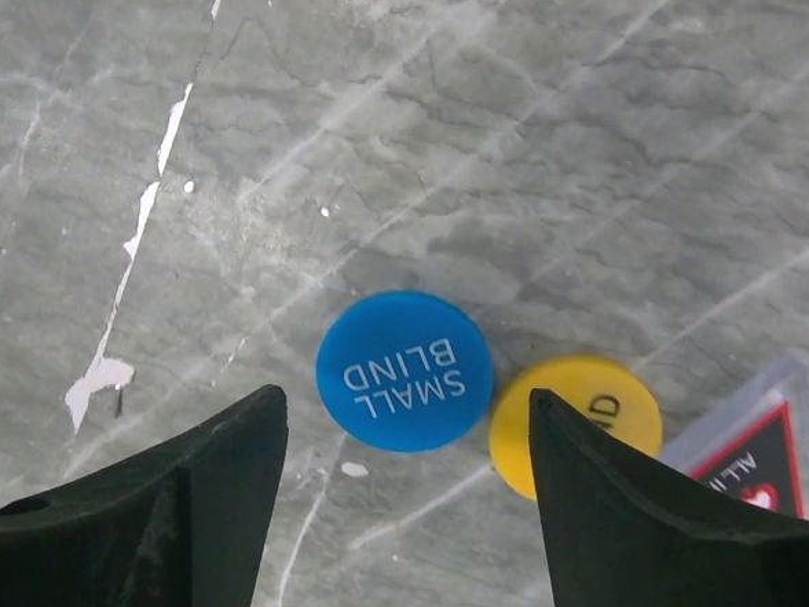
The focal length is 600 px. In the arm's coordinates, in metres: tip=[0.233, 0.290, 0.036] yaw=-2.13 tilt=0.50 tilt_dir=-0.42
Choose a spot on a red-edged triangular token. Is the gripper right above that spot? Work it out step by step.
Red-edged triangular token: pixel (758, 452)
Spot straight below the gripper: (413, 365)
Gap right in the image: about 0.098 m
Gap up in the image: about -0.025 m
Image right, in the arm's axes = (cos(yaw), sin(yaw)) = (cos(-2.13), sin(-2.13)) = (-0.531, -0.848)
Image up, in the arm's axes = (-sin(yaw), cos(yaw)) = (0.848, -0.531)
Move = gap right * image right + gap up * image up = 0.098 * (-0.531, -0.848) + (-0.025) * (0.848, -0.531) = (-0.073, -0.070) m
Target = tip + move = (0.233, 0.290) + (-0.073, -0.070) = (0.160, 0.220) m
Length of the move = sqrt((-0.073)^2 + (-0.070)^2) = 0.101 m
Lined up (within 0.02 m)? 0.101 >= 0.02, so no
